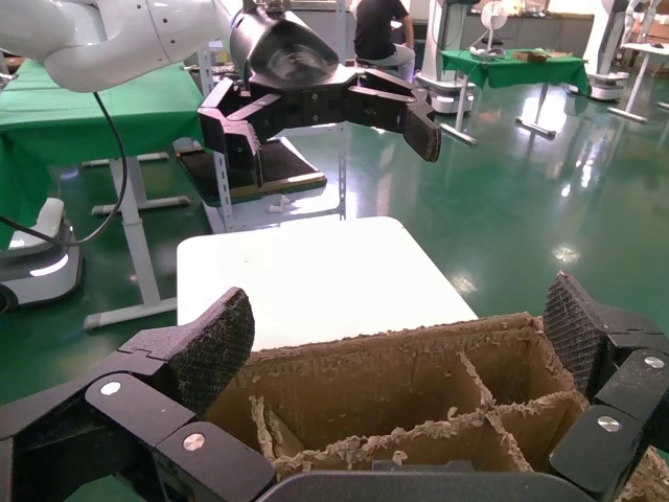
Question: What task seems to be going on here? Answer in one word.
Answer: Packing

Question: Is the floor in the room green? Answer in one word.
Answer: Yes

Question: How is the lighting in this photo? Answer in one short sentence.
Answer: The room is brightly lit, with shiny reflections on the floor.

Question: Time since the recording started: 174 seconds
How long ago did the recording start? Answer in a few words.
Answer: 174 seconds ago

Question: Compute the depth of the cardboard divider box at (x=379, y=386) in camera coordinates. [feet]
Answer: 1.7

